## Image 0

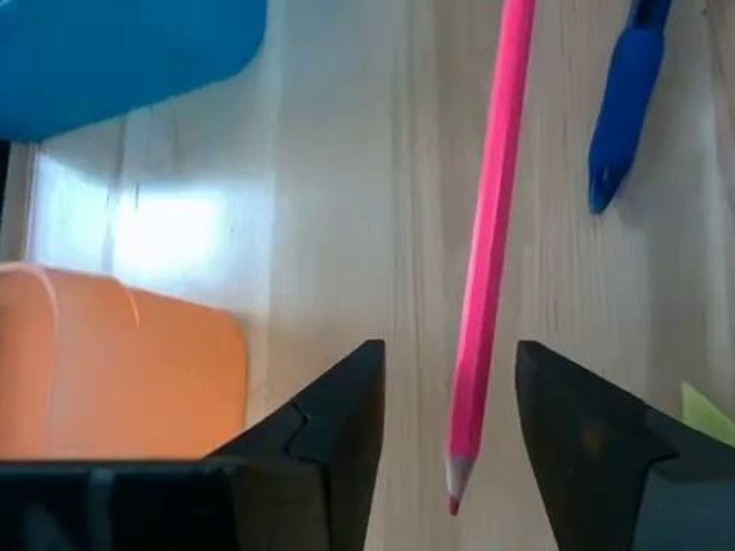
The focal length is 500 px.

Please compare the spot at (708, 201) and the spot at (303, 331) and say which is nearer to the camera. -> spot at (708, 201)
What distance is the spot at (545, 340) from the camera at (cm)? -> 12.6
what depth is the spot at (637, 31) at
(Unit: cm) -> 11.9
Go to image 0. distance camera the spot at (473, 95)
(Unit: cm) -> 14.6
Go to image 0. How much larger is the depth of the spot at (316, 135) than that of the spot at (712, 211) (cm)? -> 6.6
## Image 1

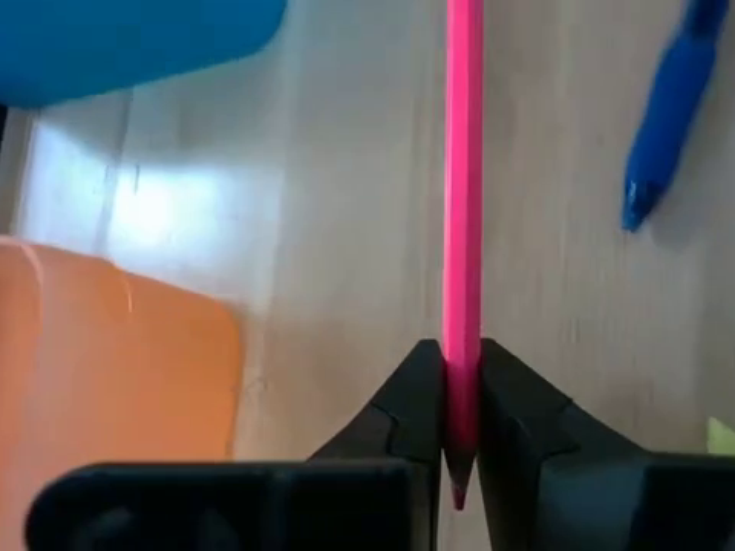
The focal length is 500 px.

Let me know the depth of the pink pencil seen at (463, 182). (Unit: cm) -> 9.2
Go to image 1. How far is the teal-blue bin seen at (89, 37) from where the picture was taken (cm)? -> 18.5
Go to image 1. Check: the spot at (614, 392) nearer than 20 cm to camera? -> Yes.
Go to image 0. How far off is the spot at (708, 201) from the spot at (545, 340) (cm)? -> 5.1
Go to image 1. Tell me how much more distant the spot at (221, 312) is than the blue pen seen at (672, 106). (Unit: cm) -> 6.0
